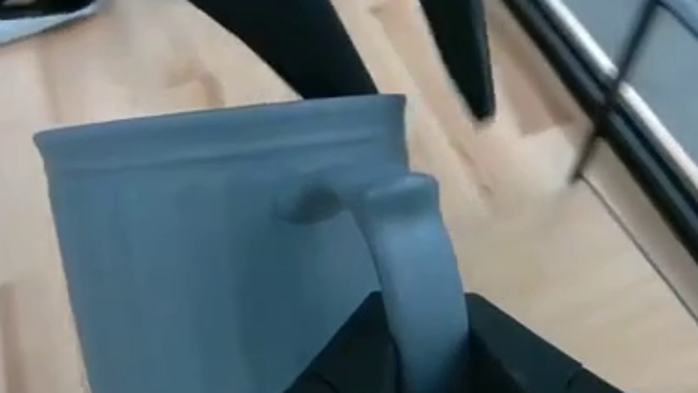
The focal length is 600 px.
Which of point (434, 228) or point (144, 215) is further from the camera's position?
point (144, 215)

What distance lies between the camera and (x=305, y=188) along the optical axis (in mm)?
117

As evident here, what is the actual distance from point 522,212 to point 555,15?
0.625ft

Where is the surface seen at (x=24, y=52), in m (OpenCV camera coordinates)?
(-0.261, -0.116, 0.499)

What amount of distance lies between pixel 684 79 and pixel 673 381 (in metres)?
1.420

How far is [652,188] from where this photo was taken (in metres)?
0.368

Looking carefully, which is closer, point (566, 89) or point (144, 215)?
point (144, 215)

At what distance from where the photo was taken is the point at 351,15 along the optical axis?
482 millimetres

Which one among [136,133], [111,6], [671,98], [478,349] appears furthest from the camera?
[671,98]

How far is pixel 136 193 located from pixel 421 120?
319mm

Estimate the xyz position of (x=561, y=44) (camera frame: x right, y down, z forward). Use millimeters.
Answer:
(154, -110, 429)

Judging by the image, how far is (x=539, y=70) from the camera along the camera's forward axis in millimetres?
435

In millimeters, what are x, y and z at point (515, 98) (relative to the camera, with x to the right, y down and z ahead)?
(119, -70, 424)

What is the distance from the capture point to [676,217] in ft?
1.155

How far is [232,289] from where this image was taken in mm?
122

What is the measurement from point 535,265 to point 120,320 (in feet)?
0.773

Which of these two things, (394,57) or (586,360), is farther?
(394,57)

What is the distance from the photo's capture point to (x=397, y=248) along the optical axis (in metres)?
0.090

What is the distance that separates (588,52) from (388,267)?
15.24 inches

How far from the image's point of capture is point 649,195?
372mm

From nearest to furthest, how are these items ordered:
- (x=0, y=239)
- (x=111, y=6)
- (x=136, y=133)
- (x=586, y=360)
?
1. (x=136, y=133)
2. (x=586, y=360)
3. (x=0, y=239)
4. (x=111, y=6)

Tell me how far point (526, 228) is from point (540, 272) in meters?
0.027

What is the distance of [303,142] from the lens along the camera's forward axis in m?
0.116
